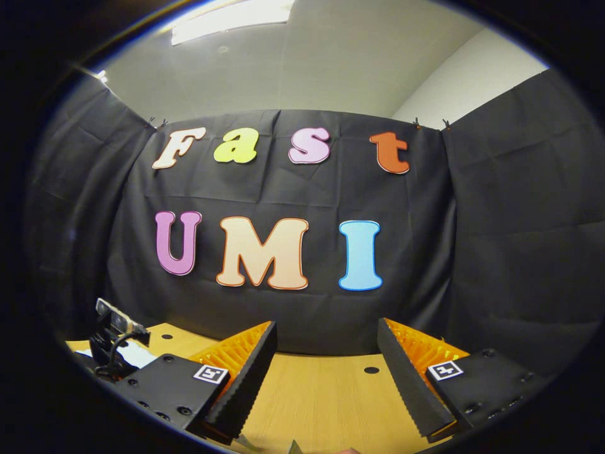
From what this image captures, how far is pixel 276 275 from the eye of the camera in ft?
2.47

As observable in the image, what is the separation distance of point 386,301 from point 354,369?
0.34 m

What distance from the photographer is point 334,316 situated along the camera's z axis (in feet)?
2.31

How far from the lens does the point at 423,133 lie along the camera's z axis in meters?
0.90

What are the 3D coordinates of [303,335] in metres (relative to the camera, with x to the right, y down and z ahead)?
(-0.009, 0.484, 0.692)

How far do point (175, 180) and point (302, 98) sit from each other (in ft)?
6.14

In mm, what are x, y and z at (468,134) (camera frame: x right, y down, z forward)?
(841, -569, 678)

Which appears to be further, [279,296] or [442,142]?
[442,142]

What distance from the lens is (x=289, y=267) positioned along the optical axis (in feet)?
2.49

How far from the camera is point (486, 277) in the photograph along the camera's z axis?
54.0 cm

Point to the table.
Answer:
(328, 397)

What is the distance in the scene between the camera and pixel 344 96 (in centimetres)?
180.3

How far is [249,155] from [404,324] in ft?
3.68

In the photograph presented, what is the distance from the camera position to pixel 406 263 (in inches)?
28.96

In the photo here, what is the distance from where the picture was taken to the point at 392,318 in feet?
2.30

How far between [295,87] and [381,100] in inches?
38.92

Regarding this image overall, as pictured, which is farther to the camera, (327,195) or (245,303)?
(327,195)
